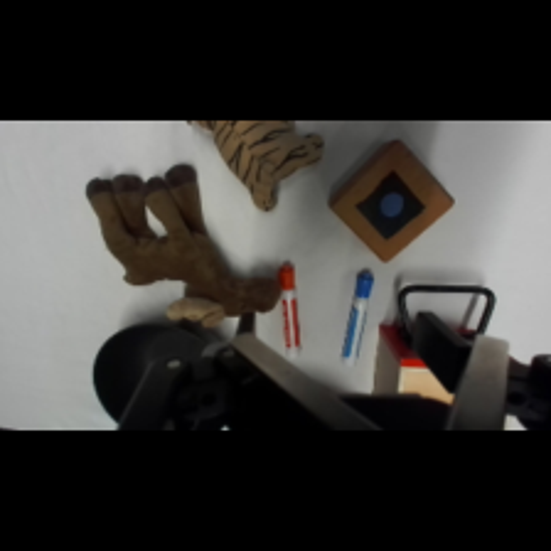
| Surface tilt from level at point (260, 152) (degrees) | 26 |
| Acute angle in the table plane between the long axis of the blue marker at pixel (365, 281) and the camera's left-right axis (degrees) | 86 |
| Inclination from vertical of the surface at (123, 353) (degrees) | 32 |
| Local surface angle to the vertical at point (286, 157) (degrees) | 51 |
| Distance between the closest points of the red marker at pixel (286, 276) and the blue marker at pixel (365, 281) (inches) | 2.3 |
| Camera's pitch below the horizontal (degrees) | 71 |
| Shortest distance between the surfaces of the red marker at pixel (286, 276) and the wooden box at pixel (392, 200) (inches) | 3.1 |
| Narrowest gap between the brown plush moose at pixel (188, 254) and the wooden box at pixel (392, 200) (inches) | 3.9 |
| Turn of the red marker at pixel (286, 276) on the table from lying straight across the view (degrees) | 84 |
